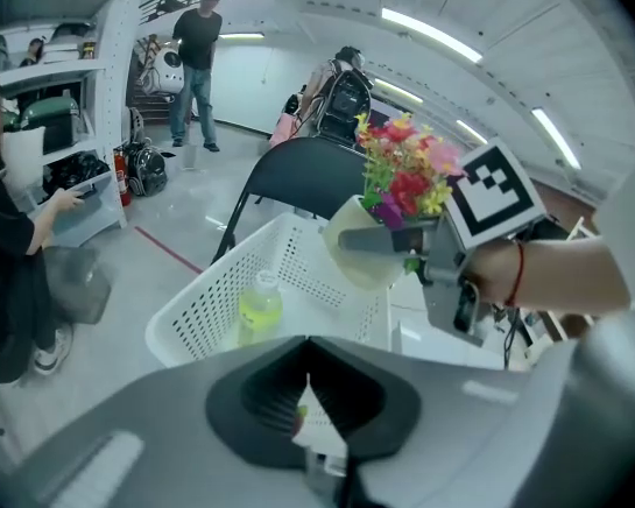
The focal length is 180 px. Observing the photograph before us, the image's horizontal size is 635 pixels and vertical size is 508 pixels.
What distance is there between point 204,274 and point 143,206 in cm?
150.0

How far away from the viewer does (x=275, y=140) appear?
1.388 metres

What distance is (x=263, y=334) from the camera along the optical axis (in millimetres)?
262

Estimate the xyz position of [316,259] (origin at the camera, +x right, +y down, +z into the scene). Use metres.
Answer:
(-0.003, 0.013, 0.421)

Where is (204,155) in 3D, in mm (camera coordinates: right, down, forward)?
(-1647, -1455, 2071)

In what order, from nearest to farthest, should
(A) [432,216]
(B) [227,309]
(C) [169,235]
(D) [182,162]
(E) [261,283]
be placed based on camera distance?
1. (A) [432,216]
2. (E) [261,283]
3. (B) [227,309]
4. (C) [169,235]
5. (D) [182,162]

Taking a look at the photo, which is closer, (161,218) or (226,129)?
(161,218)

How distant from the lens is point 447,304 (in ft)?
0.464

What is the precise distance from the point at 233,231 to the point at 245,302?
270 mm

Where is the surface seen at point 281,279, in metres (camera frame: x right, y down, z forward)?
(-0.100, 0.070, 0.479)

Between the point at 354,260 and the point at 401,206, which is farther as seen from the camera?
the point at 354,260

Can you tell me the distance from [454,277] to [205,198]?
1742 millimetres

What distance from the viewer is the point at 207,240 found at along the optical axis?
3.408 feet

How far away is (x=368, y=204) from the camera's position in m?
0.209

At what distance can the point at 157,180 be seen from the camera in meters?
1.089

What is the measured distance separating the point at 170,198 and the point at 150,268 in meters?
0.798

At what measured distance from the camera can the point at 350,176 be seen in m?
0.391

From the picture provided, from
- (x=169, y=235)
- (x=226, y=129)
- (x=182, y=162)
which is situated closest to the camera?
(x=169, y=235)

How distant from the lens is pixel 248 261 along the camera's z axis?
300 millimetres

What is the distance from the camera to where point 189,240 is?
974 mm

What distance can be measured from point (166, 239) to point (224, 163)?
5.418ft

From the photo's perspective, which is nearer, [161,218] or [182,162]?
[161,218]

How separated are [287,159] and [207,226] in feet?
3.407
